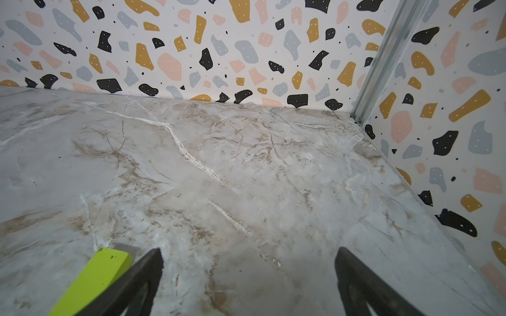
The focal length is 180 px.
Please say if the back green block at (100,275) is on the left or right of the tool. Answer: left
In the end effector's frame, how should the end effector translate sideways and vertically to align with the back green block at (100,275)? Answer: 5.1 in to the left / 2.6 in down
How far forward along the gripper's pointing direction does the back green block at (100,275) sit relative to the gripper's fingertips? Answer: 1.2 in
